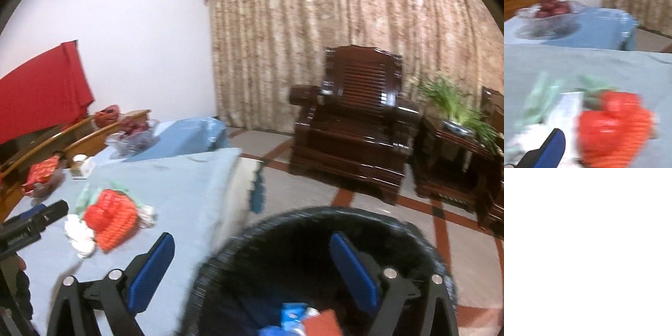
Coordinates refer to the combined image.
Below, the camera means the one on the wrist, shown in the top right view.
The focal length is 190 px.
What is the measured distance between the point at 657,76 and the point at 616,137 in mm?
247

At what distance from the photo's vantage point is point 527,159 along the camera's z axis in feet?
0.28

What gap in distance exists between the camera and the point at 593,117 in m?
0.21

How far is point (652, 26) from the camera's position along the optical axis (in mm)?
2172

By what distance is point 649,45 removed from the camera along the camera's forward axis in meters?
1.83

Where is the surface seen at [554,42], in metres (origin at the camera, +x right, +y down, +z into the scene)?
(-0.115, -0.137, 0.625)

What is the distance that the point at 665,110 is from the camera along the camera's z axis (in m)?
0.33

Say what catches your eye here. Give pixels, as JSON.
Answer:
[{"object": "glass fruit bowl", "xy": [551, 13]}]

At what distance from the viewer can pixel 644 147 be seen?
0.27 meters

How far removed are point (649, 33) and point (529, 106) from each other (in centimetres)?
215.9

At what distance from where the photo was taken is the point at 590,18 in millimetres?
845

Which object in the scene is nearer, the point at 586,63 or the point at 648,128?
the point at 648,128

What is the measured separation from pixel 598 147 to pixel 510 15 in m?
1.35

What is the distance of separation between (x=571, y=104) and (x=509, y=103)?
149 millimetres

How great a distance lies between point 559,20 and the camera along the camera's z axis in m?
0.61

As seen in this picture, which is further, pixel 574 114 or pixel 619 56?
pixel 619 56

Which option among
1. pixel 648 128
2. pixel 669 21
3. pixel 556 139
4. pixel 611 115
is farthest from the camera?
pixel 669 21

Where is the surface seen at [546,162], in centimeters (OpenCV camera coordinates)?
(-2.3, 4.0, 9.3)
